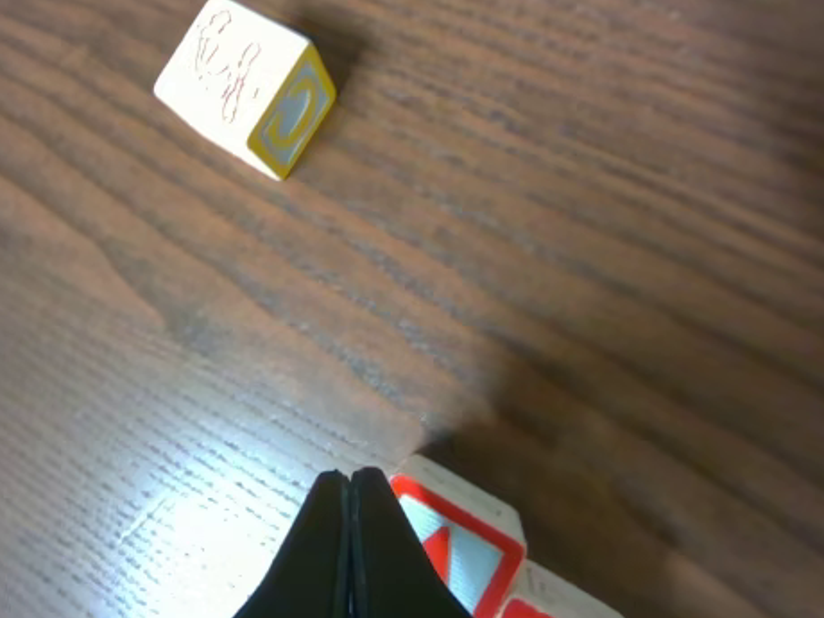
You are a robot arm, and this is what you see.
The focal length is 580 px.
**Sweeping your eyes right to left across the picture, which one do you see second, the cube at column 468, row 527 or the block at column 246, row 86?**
the block

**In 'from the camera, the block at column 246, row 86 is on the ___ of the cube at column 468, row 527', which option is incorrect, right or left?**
right

